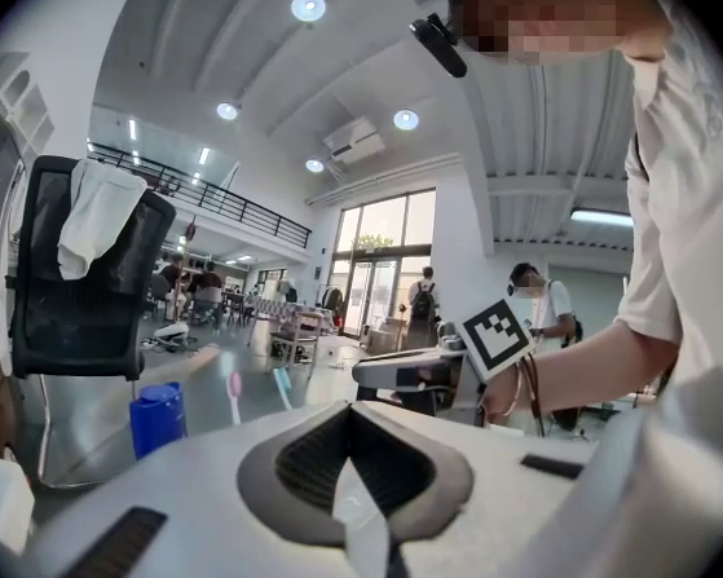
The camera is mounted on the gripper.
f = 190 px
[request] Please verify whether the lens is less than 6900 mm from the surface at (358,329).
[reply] Yep.
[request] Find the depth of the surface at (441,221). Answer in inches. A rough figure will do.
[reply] About 169 in.
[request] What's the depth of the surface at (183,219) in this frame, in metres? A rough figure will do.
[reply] About 3.79 m.
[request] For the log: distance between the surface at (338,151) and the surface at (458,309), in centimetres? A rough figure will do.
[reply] About 463 cm.
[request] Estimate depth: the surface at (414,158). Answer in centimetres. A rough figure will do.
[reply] About 462 cm.
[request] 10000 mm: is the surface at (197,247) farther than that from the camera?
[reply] Nope.
